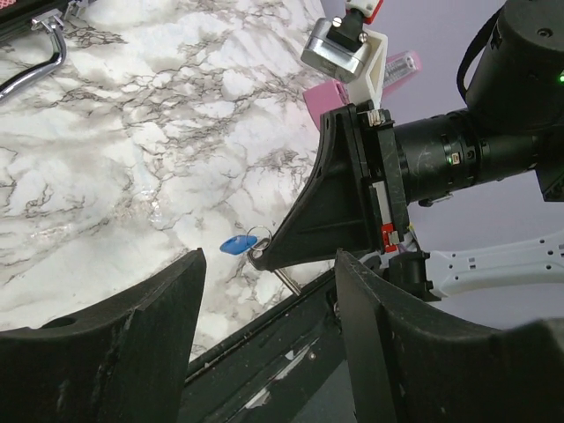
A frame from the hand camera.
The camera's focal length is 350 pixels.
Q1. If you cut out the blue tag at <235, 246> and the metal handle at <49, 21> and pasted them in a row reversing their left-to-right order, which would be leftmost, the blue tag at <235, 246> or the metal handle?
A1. the blue tag

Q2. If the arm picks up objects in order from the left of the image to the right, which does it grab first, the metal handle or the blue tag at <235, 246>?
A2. the metal handle

